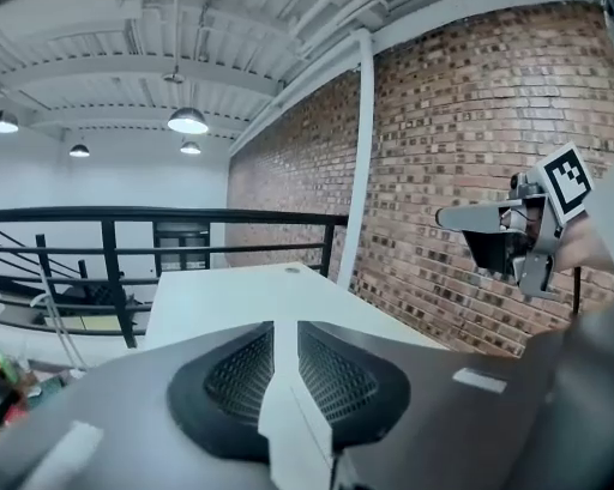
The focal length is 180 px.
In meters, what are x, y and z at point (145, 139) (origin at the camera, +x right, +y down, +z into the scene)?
(-4.361, -2.897, 3.356)

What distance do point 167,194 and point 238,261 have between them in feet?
9.571

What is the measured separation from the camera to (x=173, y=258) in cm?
520.5

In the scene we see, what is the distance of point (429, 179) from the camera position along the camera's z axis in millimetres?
928

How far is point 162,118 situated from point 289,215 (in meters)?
4.245

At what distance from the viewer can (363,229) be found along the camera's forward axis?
53.10 inches

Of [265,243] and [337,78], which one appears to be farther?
[265,243]

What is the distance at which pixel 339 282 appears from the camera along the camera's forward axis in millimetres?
1336

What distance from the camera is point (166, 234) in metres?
4.805

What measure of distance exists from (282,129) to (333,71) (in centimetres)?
117.4

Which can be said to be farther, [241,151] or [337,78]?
[241,151]

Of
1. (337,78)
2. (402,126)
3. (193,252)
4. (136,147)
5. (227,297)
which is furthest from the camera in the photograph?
(136,147)

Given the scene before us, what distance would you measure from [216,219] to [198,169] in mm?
4999

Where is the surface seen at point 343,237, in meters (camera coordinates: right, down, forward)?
(0.308, -0.059, 1.520)

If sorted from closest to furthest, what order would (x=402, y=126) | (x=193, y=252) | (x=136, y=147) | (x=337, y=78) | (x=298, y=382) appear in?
(x=298, y=382) < (x=193, y=252) < (x=402, y=126) < (x=337, y=78) < (x=136, y=147)

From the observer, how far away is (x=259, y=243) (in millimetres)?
3121

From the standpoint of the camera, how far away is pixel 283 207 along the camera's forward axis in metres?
2.375

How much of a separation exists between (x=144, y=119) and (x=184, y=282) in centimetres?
457.1

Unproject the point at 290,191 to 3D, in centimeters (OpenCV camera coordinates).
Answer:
(-19.6, -67.8, 220.1)

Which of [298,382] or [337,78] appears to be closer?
[298,382]

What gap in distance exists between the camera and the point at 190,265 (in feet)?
18.250

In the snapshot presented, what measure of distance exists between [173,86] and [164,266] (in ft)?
17.780

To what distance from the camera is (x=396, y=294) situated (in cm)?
114.1
